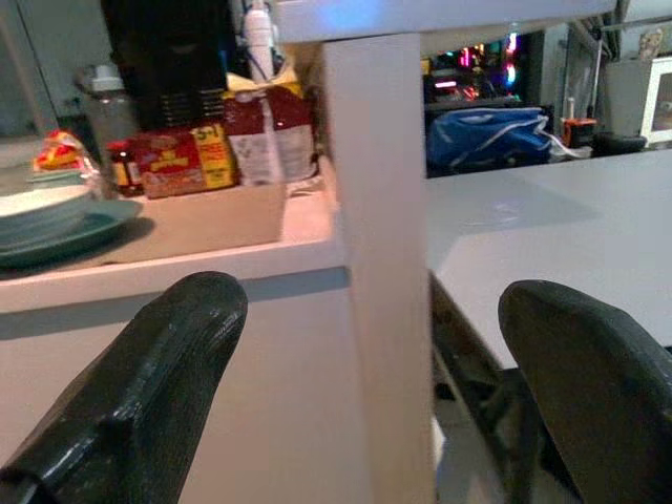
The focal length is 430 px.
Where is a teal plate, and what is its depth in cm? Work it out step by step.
Position in the image: (59, 247)
Edges: (12, 267), (138, 203)
Apparent span = √((138 - 12)² + (267 - 203)²) = 141 px
Physical span ≈ 16.7 cm
Distance from the camera = focal length × physical span / apparent span = 430 × 16.7 / 141 = 50.9 cm
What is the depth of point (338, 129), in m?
0.427
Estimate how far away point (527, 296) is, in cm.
9.1
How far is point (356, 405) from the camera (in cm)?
57.2
